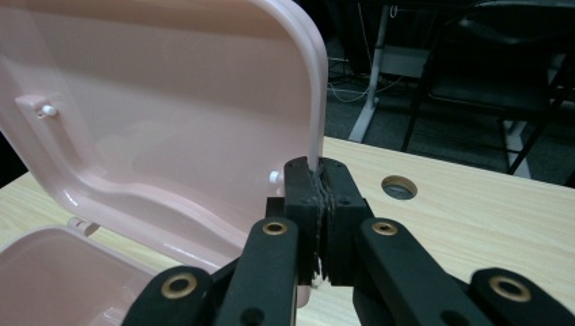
[request] Is the camera closer to the spot at [521, 35] than to the spot at [72, 298]?
[reply] Nope.
[request] What's the depth of the spot at [539, 158] in this frame (cm)?
[reply] 141.9
[request] What depth does the camera see the spot at [247, 135] at (cm)?
[reply] 16.8
[request] Work out which of the spot at [502, 239] and the spot at [79, 182] is closer to the camera.
[reply] spot at [79, 182]
[request] i need the depth for the spot at [522, 232]
[cm]
[reply] 36.0
[request] How far apart are the spot at [79, 182] and the spot at [502, 239] in real space, point to point (cm)?
[reply] 44.8
[request] Measure how far the spot at [72, 298] and the spot at [522, 232] are from each other. [cm]
[reply] 48.9
